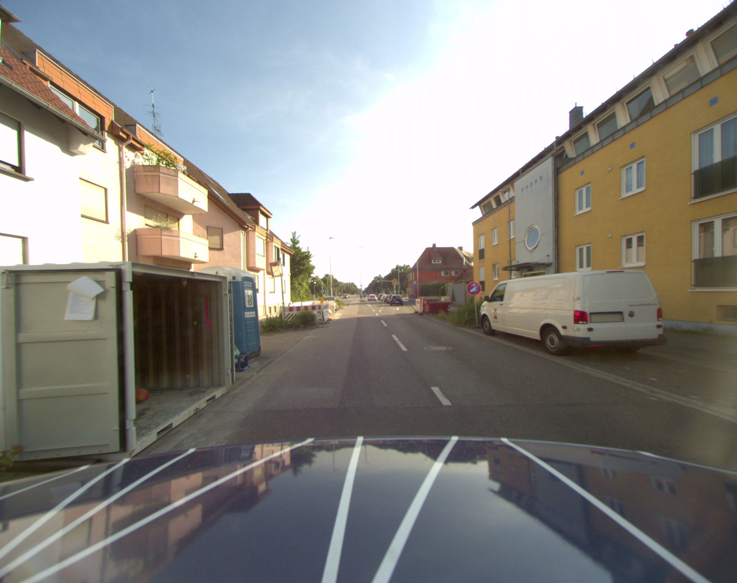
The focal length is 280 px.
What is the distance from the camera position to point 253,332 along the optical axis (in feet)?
23.2

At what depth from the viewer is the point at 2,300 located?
2350 mm

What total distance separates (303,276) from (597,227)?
29.8 meters

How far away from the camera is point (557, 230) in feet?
49.7

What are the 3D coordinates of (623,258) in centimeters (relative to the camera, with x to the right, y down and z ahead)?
(1027, -132, 1162)

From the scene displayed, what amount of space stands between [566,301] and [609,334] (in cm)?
95

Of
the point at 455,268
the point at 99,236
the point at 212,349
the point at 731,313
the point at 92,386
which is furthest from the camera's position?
the point at 455,268

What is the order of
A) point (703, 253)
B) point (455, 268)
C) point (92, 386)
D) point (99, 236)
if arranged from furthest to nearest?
1. point (455, 268)
2. point (99, 236)
3. point (703, 253)
4. point (92, 386)

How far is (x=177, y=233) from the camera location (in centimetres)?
1259

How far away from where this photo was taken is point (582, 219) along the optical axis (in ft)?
44.6

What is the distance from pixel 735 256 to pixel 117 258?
20874mm

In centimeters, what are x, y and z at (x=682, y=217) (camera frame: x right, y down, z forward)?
(1024, -240, 949)

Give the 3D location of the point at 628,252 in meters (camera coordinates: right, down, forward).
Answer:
(10.54, -1.58, 11.67)

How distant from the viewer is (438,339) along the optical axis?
999 centimetres

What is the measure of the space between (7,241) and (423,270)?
162 feet

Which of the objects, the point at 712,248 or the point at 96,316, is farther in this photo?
the point at 712,248

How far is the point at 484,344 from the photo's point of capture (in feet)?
29.3

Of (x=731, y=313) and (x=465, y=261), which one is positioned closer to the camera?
(x=731, y=313)

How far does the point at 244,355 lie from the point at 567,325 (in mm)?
7281

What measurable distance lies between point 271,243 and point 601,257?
2156cm

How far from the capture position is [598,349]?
19.0ft

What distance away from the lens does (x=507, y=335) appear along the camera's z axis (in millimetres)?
8615

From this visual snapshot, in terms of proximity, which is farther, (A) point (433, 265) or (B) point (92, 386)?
(A) point (433, 265)
